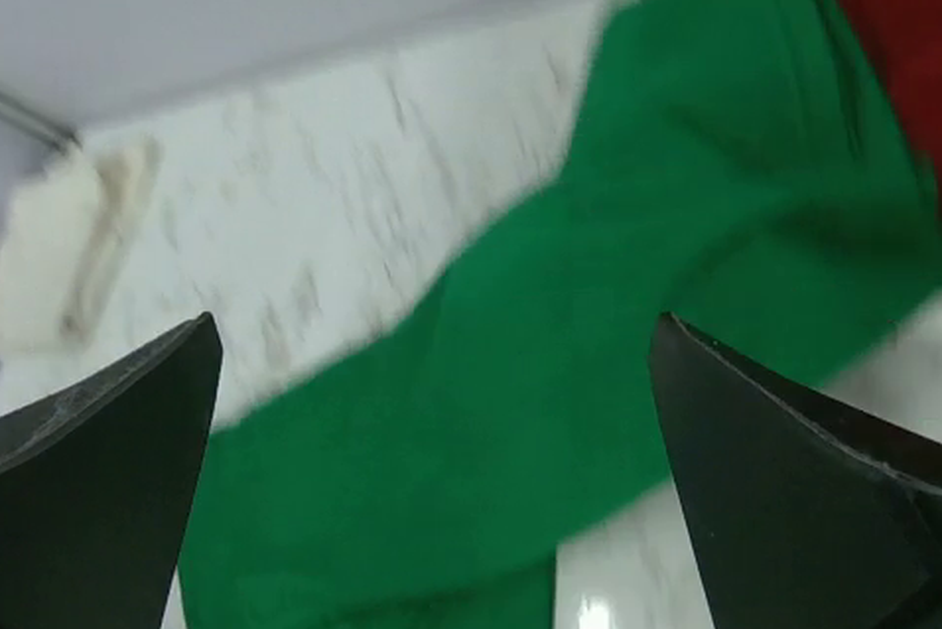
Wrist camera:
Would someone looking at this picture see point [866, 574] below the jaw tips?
Yes.
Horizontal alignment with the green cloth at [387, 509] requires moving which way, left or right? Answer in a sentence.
From the hand's current position, the green cloth is to the left.
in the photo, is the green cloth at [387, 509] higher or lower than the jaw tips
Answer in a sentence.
In the photo, the green cloth at [387, 509] appears lower than the jaw tips.
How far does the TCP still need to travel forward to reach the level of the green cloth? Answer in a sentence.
The forward offset of the green cloth from the gripper's fingertips along the gripper's axis is 4.8 in.
